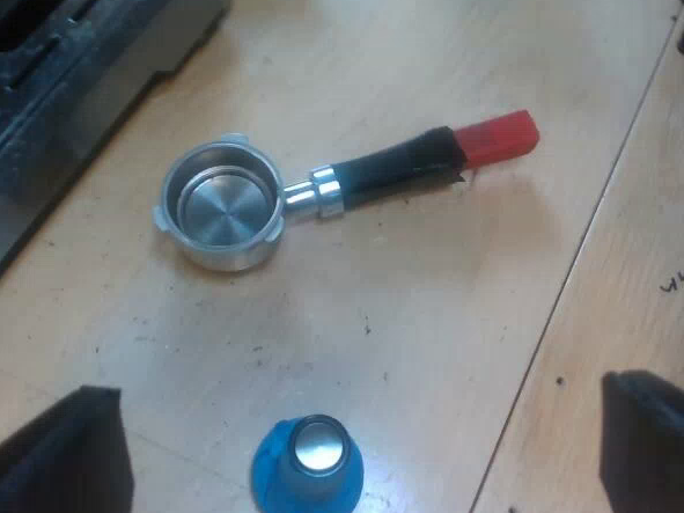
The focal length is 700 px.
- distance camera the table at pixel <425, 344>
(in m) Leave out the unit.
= 0.359
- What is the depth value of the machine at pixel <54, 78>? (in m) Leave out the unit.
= 0.337
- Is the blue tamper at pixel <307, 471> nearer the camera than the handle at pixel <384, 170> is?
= yes
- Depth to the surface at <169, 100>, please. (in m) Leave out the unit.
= 0.406
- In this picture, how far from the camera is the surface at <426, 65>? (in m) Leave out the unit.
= 0.438
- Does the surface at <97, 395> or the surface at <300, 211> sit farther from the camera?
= surface at <300, 211>
